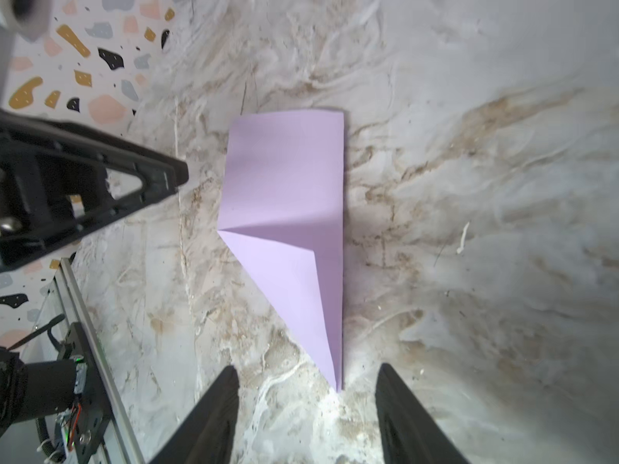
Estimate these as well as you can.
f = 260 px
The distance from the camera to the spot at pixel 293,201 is 208 mm.
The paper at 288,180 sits 215 mm from the camera.
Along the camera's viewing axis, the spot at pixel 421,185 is 175 mm out.
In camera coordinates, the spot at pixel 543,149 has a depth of 143 mm.
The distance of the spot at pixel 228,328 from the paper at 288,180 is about 139 mm.
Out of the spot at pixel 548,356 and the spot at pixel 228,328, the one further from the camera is the spot at pixel 228,328.
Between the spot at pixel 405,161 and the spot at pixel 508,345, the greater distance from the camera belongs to the spot at pixel 405,161.
